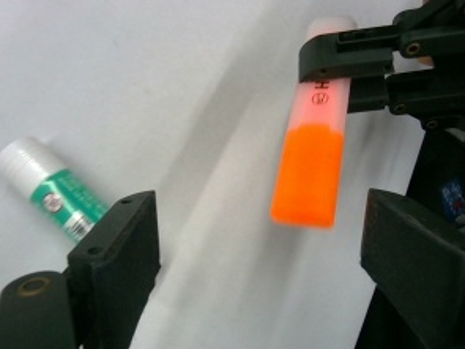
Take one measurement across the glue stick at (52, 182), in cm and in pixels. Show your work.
Physical span: about 2.3 cm
Endpoints: (33, 203), (66, 169)
Span in pixels = sqrt((66 - 33)^2 + (203 - 169)^2) = 47 px
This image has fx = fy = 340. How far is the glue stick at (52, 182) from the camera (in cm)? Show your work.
Distance = focal length * physical span / span in pixels = 340 * 2.3 / 47 = 16.6 cm
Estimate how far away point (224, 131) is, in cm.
21.7
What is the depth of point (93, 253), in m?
0.070
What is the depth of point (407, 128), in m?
0.248
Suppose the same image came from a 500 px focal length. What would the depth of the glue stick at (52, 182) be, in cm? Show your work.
Distance = focal length * physical span / span in pixels = 500 * 2.3 / 47 = 24.5 cm
